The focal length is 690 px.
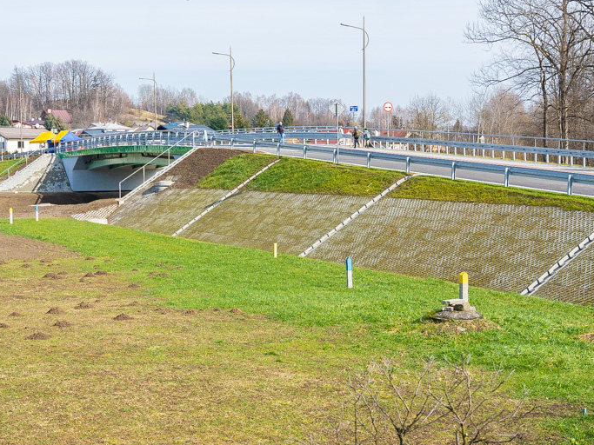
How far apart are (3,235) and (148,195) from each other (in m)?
11.7

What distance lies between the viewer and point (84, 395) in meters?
9.84

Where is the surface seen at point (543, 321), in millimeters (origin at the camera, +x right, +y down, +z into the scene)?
(4949, 1979, 13946)

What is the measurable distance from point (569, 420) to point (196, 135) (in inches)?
1958

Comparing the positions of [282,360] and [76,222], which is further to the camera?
[76,222]

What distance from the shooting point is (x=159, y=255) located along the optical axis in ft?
87.7

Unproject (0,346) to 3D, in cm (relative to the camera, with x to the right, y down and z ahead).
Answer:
(-548, 229, 1273)

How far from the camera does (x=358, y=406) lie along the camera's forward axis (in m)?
9.48

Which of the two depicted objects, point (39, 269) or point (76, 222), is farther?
point (76, 222)

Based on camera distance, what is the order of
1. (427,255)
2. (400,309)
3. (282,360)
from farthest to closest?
(427,255)
(400,309)
(282,360)

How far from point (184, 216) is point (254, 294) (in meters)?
20.2

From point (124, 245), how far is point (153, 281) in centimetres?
952

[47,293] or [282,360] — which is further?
[47,293]

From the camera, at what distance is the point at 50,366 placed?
1138 centimetres

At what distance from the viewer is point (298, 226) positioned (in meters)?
29.5

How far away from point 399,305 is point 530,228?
8103 millimetres

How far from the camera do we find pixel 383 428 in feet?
28.2

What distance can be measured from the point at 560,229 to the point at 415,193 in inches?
306

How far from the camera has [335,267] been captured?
74.1ft

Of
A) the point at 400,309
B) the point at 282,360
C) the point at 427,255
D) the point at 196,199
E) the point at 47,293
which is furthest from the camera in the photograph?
the point at 196,199

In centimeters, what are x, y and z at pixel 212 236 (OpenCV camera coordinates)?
(-397, 68, 3257)

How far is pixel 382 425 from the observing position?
28.7ft

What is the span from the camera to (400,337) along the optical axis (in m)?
13.0
